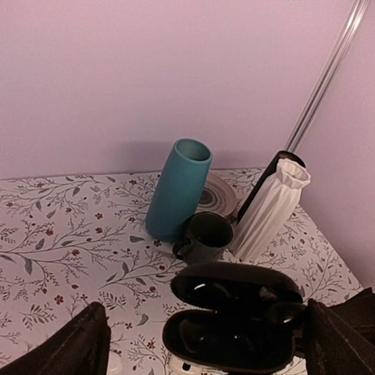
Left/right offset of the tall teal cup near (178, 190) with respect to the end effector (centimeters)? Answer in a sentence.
Lining my fingers up with the tall teal cup near (178, 190) takes a sideways move of 4.9 centimeters left.
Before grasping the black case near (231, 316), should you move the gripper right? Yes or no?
Yes
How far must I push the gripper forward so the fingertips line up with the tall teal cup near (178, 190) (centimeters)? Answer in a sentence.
The gripper's remaining advance to be level with the tall teal cup near (178, 190) is 35.6 centimeters.
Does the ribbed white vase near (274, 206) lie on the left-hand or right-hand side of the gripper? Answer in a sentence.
In this image, the ribbed white vase near (274, 206) sits on the gripper's right.
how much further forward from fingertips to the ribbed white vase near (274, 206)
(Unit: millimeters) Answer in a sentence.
The axial distance from the jaws to the ribbed white vase near (274, 206) is 354 millimeters.
